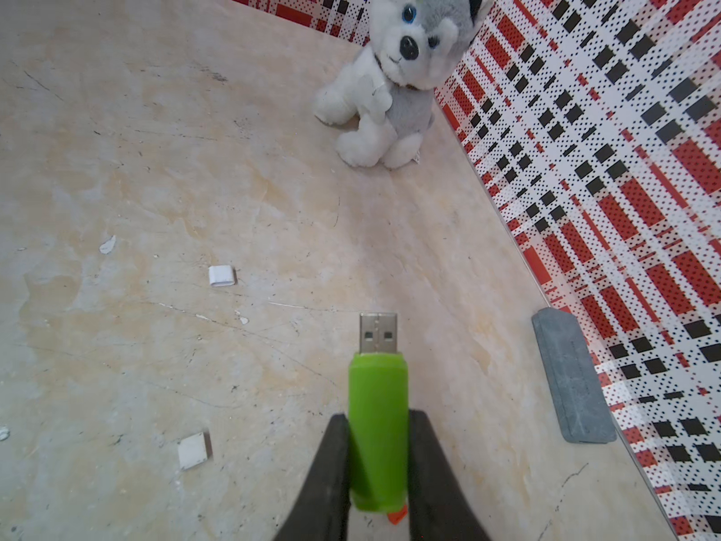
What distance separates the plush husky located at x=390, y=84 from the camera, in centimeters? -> approx. 36.4 cm
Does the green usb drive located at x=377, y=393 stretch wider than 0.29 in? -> yes
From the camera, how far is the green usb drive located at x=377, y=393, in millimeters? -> approx. 89 mm
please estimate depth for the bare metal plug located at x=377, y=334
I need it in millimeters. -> approx. 97 mm
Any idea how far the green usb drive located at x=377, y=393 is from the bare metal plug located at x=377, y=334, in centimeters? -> approx. 1.7 cm
